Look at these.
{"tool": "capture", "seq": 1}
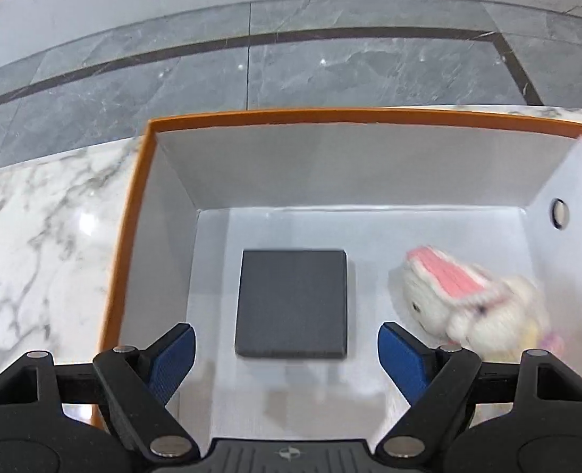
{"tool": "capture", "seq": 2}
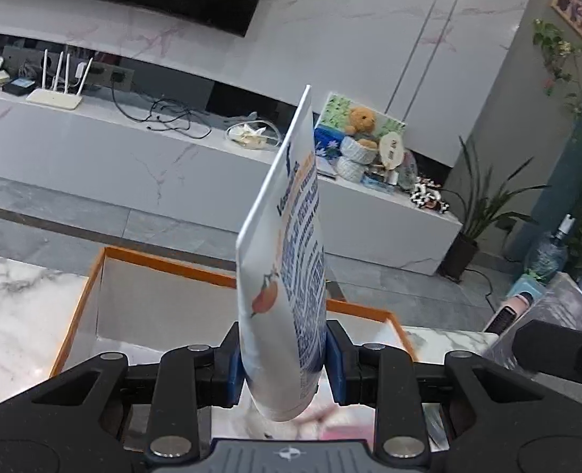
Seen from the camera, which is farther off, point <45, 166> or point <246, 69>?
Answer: point <246, 69>
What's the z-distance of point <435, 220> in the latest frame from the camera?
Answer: 1.705 m
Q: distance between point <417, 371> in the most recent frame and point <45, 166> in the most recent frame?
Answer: 1.450 m
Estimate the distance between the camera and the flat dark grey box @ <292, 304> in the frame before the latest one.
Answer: 0.256 m
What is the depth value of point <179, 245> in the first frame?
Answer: 0.281 m
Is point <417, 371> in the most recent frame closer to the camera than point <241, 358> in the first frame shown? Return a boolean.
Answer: true
